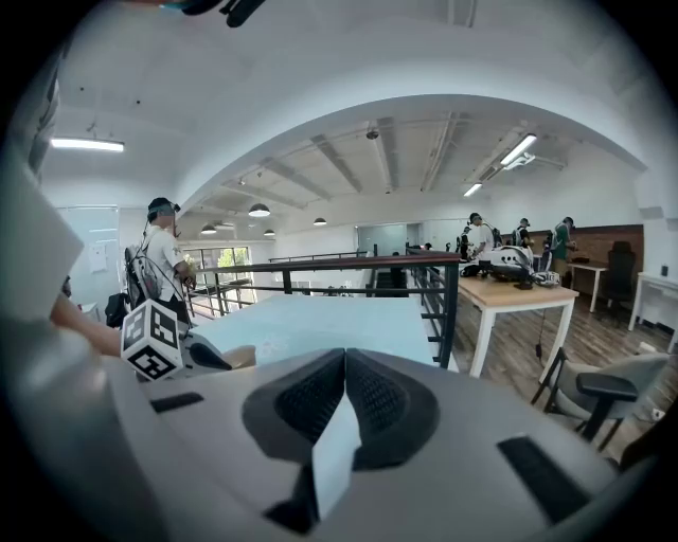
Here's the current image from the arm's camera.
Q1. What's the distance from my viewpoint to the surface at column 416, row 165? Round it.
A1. Approx. 4.3 meters

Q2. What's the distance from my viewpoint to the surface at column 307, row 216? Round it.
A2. Approx. 6.4 meters

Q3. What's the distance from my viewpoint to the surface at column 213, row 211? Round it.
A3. Approx. 4.7 meters

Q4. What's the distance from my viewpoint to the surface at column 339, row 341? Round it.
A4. Approx. 0.5 meters

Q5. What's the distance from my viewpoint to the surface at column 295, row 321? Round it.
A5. Approx. 0.7 meters

